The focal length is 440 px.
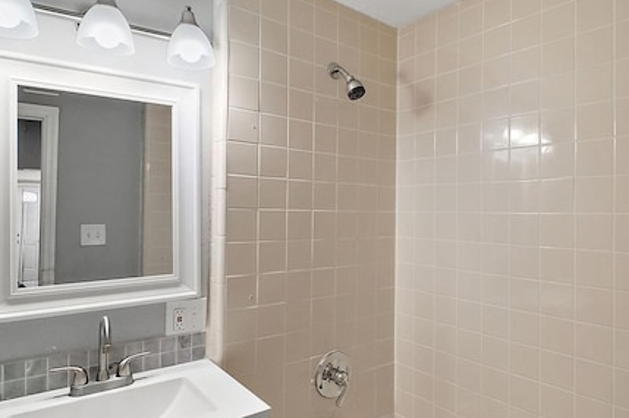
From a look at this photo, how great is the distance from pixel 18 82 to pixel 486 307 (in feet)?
5.56

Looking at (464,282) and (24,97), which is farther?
(464,282)

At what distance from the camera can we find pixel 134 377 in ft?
4.75

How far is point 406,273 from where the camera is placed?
2013 mm

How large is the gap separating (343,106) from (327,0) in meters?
0.44

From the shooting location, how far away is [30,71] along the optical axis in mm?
1358

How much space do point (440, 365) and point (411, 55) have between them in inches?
55.5

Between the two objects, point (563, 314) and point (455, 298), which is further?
point (455, 298)

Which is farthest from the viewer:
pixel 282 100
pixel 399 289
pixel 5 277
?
pixel 399 289

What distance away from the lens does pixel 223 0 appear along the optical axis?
1.61 m

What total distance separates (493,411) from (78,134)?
1.74 m

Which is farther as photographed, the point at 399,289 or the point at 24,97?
the point at 399,289

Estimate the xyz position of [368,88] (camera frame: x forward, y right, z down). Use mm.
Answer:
(1968, 254, -544)

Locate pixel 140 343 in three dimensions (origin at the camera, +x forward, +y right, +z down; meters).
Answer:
(1.50, -0.55, 0.44)

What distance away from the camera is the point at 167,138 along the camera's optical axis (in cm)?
157

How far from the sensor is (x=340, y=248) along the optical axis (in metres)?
1.87

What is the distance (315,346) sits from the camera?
1793 mm

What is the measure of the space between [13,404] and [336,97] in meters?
1.45

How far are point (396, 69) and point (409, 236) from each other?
80 centimetres

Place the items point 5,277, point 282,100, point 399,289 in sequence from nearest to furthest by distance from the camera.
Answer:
point 5,277, point 282,100, point 399,289

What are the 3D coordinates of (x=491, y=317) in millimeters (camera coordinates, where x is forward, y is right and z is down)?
(1634, 695, 424)

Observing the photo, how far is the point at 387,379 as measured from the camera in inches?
80.0

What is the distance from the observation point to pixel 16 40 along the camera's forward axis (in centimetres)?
134
